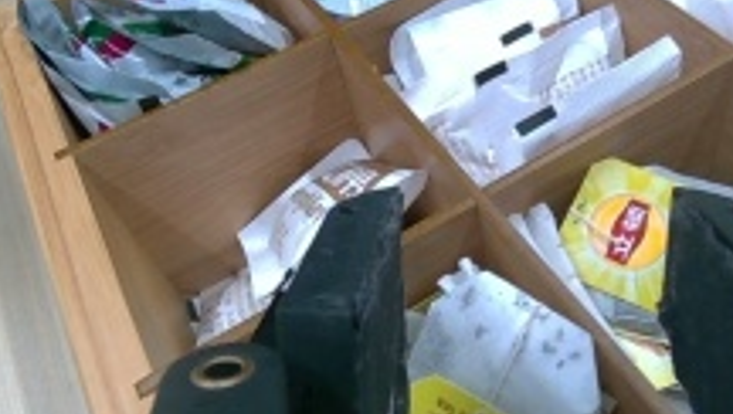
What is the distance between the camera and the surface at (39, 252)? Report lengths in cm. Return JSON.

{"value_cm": 27}

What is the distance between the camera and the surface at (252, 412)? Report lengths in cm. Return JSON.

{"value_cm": 7}

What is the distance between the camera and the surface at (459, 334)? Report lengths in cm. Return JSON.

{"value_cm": 13}

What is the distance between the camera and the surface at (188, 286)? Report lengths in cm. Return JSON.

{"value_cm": 22}

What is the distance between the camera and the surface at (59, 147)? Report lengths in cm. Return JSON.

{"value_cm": 18}

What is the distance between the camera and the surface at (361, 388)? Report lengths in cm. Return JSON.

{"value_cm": 7}

